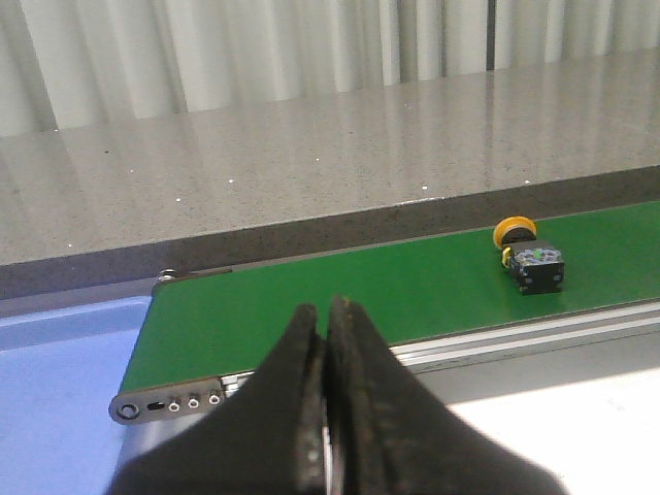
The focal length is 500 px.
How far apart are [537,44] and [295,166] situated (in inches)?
29.84

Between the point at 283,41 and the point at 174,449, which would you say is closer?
the point at 174,449

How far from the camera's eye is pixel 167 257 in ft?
1.79

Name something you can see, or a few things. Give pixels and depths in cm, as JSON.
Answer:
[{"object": "blue tray", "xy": [53, 370], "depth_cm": 51.0}, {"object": "belt", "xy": [248, 314], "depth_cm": 44.0}]

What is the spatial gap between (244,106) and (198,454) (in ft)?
3.63

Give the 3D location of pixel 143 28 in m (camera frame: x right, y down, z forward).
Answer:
(-0.376, -0.395, 1.025)

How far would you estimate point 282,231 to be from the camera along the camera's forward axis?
0.55 m

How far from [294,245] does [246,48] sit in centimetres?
67.0

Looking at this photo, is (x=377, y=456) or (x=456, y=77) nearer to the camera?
(x=377, y=456)

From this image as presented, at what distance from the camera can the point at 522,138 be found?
2.288ft

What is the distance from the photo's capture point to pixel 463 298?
0.42 m

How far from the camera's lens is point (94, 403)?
459mm

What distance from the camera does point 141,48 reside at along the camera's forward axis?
1.04m

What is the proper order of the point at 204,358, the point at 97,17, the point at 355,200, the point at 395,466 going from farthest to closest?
the point at 97,17, the point at 355,200, the point at 204,358, the point at 395,466

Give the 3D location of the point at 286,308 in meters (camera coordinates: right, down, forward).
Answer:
(-0.039, 0.073, 0.441)

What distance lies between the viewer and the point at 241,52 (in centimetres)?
108.1

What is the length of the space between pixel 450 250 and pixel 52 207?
0.52 meters

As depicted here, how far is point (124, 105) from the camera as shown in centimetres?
108.5
